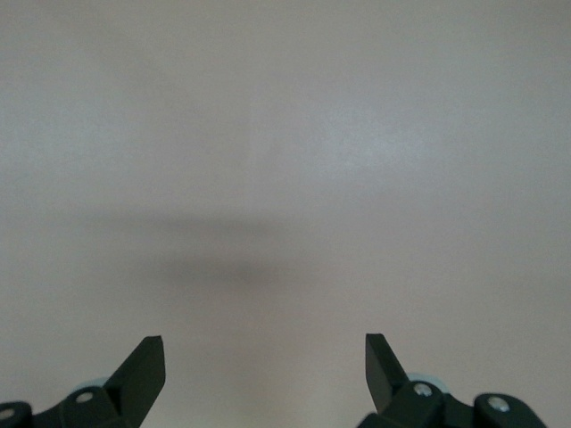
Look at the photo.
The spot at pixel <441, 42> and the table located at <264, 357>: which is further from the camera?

I think the table located at <264, 357>.

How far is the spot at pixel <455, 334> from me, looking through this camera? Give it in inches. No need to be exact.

It's about 23in away.

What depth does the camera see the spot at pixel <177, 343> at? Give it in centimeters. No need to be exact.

About 63cm from the camera.

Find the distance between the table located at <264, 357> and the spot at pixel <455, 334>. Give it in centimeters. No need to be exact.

roughly 34cm

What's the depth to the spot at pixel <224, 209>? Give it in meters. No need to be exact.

Its depth is about 0.60m.

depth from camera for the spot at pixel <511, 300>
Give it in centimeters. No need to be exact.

58cm or so.

